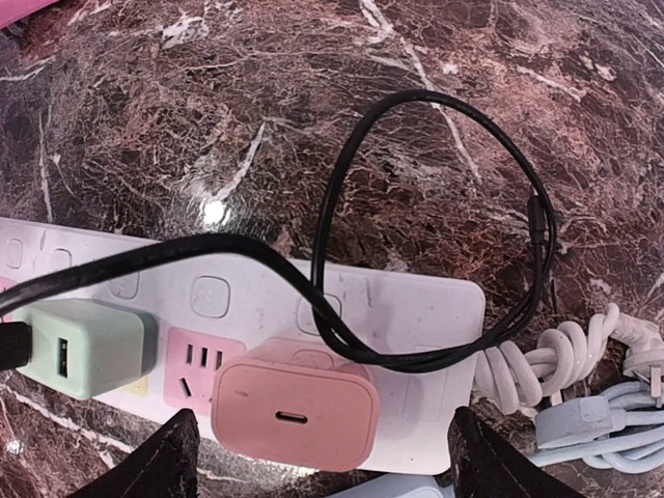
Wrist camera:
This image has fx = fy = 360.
Q1. If a tool sits on the right side of the black plug at column 17, row 336 in the camera's view and pushes it sideways, will the black plug at column 17, row 336 move away from the gripper?
A: no
B: yes
A1. B

Q2. Suppose the black plug at column 17, row 336 gets bumped leftward in the photo. Does that move it toward the centre?
A: no
B: yes
A2. A

Q3. To bring the white power strip at column 220, row 296 to the middle of the view, should the viewport pan right or left?
A: left
B: right
A3. A

